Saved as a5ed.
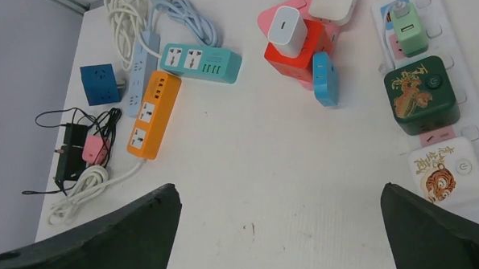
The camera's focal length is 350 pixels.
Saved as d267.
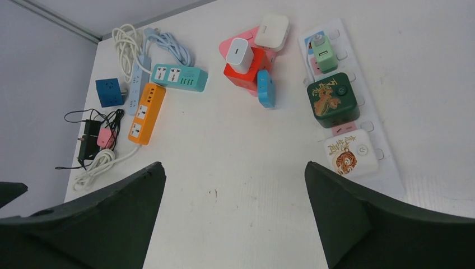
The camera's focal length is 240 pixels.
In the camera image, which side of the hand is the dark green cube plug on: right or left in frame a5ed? Right
